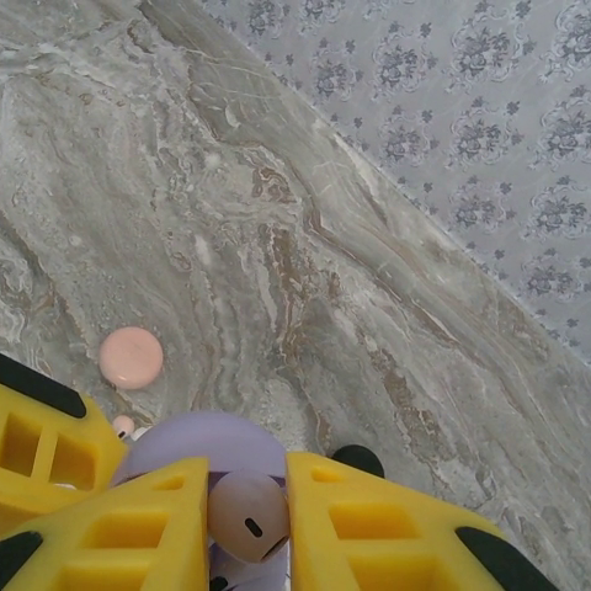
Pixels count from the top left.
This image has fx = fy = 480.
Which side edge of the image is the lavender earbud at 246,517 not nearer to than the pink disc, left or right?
Left
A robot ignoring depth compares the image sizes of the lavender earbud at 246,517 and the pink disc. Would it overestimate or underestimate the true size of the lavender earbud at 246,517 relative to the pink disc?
Overestimate
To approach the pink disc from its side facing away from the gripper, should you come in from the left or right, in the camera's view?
Left
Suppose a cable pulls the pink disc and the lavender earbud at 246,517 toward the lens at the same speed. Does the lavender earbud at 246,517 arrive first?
Yes
